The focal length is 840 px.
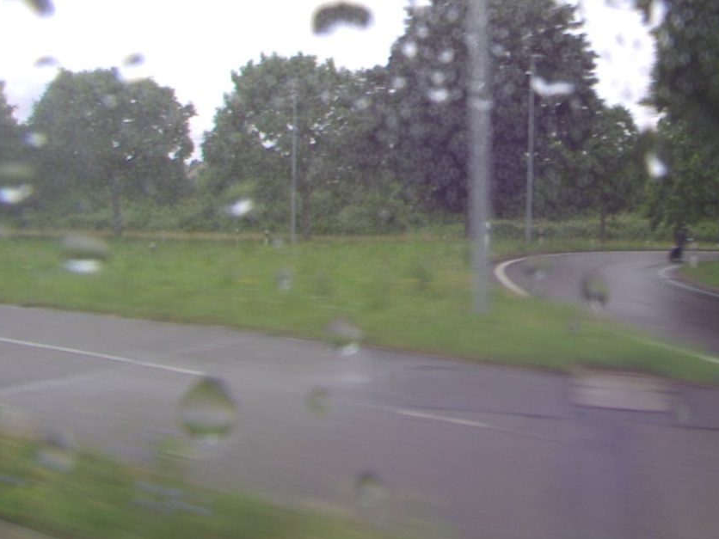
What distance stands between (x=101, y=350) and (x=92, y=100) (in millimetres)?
47422

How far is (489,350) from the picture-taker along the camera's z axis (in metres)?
7.92

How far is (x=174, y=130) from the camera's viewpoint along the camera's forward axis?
5980 centimetres

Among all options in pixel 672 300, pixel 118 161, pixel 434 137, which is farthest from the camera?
pixel 118 161

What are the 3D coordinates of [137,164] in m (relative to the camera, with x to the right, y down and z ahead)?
(-14.60, -6.87, 59.89)

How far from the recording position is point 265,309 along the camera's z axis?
1011 cm

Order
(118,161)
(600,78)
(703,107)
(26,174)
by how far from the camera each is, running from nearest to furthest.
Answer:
(703,107) < (600,78) < (26,174) < (118,161)

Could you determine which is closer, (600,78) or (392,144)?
(392,144)

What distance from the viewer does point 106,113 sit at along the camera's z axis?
54486 mm

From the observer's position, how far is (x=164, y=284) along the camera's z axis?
13.0 meters

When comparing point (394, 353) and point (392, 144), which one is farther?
point (392, 144)

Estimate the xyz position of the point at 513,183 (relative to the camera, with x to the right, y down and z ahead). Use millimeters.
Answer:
(7818, -4185, 42361)

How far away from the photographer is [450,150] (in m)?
42.3

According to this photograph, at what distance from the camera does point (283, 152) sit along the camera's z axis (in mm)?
54743

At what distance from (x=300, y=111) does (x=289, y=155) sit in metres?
2.83

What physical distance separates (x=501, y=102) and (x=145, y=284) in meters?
33.6

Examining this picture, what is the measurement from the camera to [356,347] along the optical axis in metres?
8.17

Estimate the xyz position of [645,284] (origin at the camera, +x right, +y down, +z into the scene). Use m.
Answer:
(7.60, 0.41, 21.73)

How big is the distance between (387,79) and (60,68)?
844 inches

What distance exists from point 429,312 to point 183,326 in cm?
261

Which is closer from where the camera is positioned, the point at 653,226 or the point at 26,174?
the point at 26,174

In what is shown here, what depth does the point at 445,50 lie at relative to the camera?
3944cm

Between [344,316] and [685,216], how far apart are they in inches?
2450
